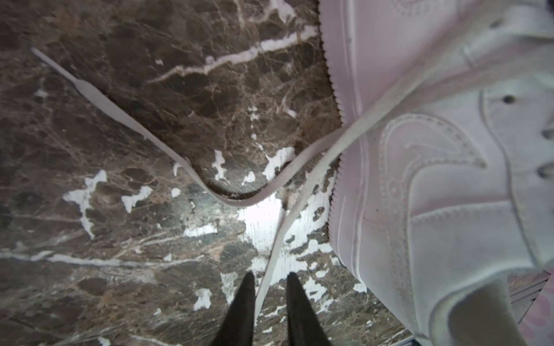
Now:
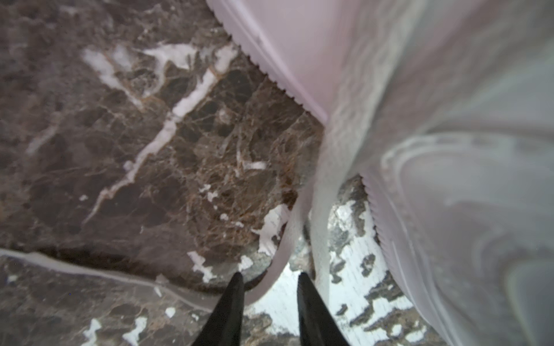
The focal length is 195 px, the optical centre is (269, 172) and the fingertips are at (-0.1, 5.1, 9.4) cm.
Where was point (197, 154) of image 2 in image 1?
[260, 82]
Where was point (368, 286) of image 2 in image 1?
[312, 228]
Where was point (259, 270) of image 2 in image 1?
[255, 188]
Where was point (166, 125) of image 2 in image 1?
[251, 49]
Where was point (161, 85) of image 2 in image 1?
[263, 20]
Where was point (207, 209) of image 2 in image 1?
[246, 124]
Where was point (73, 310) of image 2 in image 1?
[88, 153]
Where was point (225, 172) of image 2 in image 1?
[270, 106]
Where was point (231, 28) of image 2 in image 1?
[328, 21]
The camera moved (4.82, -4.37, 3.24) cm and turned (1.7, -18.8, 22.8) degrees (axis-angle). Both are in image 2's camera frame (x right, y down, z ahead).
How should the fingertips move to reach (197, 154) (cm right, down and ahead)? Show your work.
Match in image 1: (260, 82)
Lens distortion: small
Corrected for the turn = (260, 82) rotated by (-1.7, 18.8, -22.8) degrees = (290, 86)
Parallax in x = 290 − 197 = 93 px
Pixels from centre = 290 − 269 = 21 px
Depth = (focal length × move right − pixels from centre × move ahead) ÷ parallax = (195 × 4.82 − 21 × 3.24) ÷ 93 = (939.9 − 68.04) ÷ 93 = 871.86 ÷ 93 = 9.4 cm
Right of the camera = (x − centre x) × depth ÷ focal length = (197 − 269) × 9.4 ÷ 195 = -3.5 cm
Down from the camera = (y − centre y) × depth ÷ focal length = (154 − 172) × 9.4 ÷ 195 = -0.9 cm
From the fingertips = (right, down, depth) − fingertips = (-3.5, -0.9, 9.4) − (-0.1, 5.1, 9.4) = (-3.4, -6.0, 0.0) cm
Is that point where the fingertips would close? no
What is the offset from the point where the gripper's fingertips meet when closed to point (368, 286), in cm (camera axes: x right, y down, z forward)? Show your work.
Match in image 1: (312, 228)
Lens distortion: small
Corrected for the turn = (312, 228) rotated by (-1.7, 18.8, -22.8) degrees = (411, 205)
Parallax in y = 205 − 286 = -81 px
Pixels from centre = 205 − 172 = 33 px
Depth = (focal length × move down − pixels from centre × move ahead) ÷ parallax = (195 × (-4.37) − 33 × 3.24) ÷ (-81) = (-852.15 − 106.92) ÷ (-81) = -959.07 ÷ (-81) = 11.8 cm
Right of the camera ≈ 6.0 cm
Down from the camera ≈ 6.5 cm
From the fingertips = (right, down, depth) − fingertips = (6.0, 6.5, 11.8) − (-0.1, 5.1, 9.4) = (6.1, 1.4, 2.4) cm
Is that point where the fingertips would close? no
